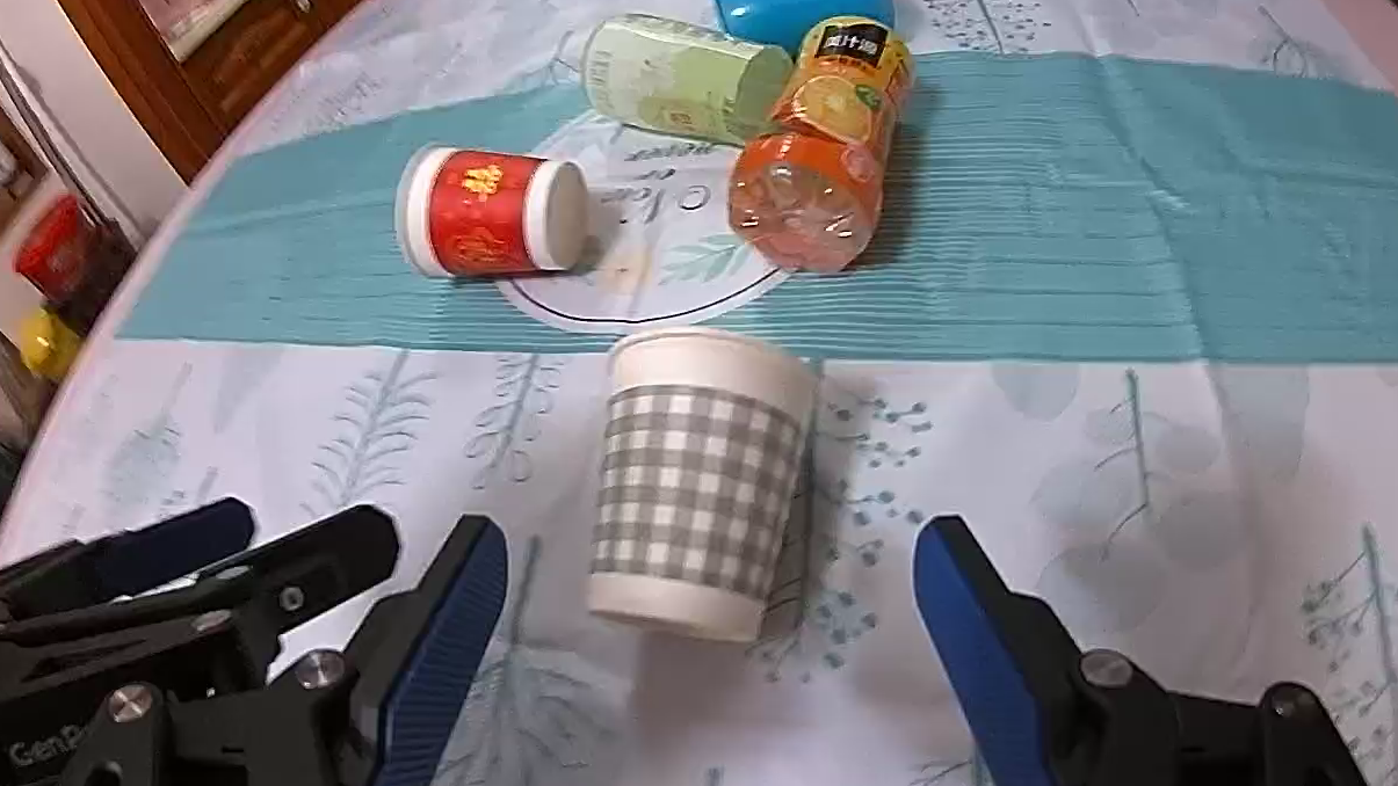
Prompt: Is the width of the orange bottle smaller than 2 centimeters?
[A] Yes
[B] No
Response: B

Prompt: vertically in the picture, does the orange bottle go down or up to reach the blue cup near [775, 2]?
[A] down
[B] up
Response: B

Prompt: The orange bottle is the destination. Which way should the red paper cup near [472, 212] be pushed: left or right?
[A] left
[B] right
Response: B

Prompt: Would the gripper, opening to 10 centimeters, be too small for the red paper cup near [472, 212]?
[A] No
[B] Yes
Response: A

